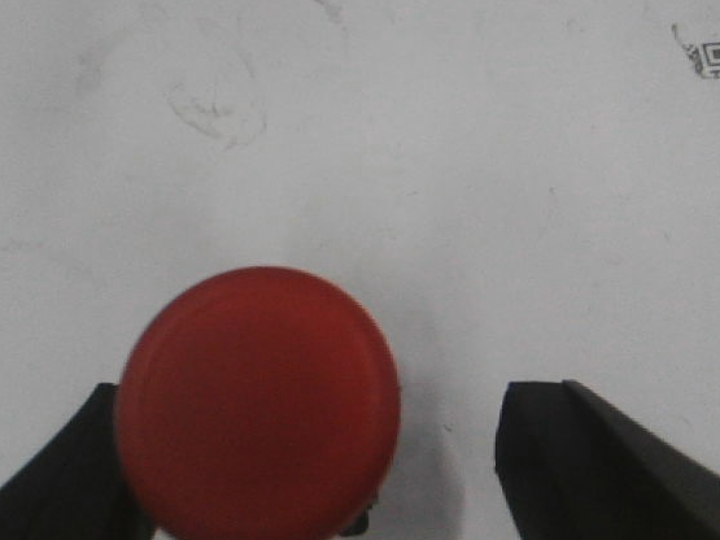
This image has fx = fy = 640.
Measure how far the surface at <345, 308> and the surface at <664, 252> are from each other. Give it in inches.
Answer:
4.5
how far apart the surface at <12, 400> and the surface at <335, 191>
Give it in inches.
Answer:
3.7
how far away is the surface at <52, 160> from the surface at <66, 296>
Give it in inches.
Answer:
1.5
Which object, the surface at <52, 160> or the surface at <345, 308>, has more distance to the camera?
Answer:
surface at <52, 160>
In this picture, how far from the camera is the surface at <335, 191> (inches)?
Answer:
6.7
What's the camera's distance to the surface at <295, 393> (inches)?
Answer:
3.3
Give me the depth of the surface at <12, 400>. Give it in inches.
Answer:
6.1
